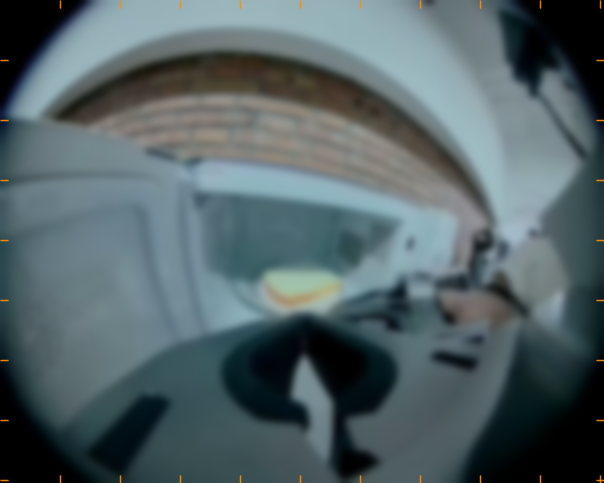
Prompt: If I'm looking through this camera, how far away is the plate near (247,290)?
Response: Roughly 0.264 m.

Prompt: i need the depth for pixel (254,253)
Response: Roughly 0.402 m.

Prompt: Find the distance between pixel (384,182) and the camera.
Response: Roughly 0.490 m.

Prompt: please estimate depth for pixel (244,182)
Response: Roughly 0.124 m.

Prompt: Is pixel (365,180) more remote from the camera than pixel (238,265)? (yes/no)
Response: Yes.

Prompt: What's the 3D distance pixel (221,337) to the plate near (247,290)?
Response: Roughly 0.212 m.

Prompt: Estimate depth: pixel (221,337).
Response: Roughly 0.064 m.

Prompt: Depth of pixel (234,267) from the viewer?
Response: Roughly 0.324 m.

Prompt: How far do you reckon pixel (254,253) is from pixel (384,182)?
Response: Roughly 0.542 m.

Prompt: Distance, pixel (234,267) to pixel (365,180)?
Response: Roughly 0.507 m.

